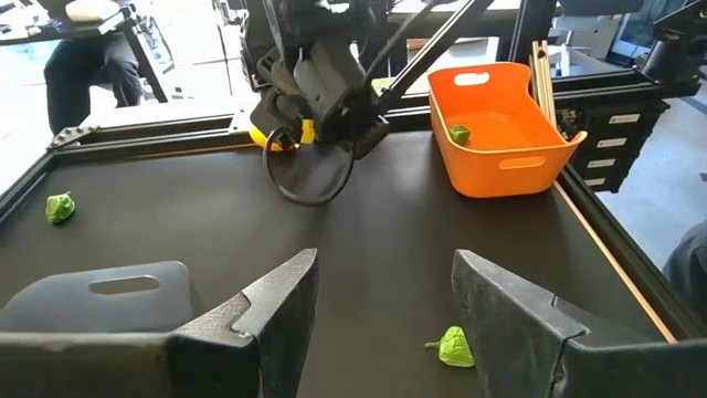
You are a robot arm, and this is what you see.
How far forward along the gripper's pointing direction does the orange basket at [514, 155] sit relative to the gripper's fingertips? 26.3 cm.
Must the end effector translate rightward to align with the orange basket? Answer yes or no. Yes.
